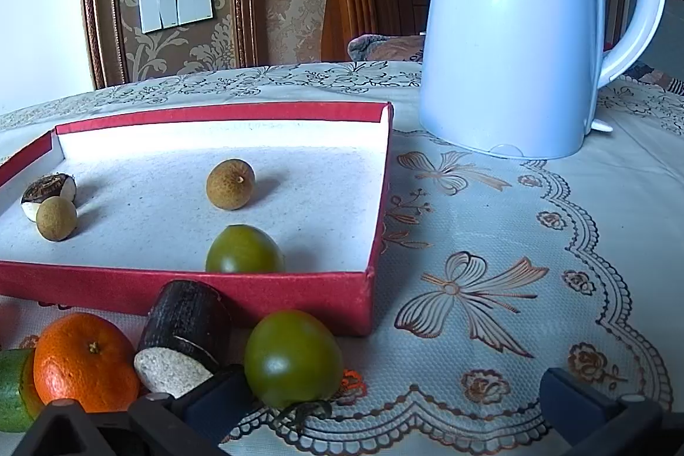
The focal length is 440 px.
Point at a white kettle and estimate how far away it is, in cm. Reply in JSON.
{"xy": [514, 64], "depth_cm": 29.1}
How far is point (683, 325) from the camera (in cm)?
18.1
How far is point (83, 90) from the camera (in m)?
0.732
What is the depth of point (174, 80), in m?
0.524
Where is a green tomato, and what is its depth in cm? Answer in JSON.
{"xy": [292, 355], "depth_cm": 12.8}
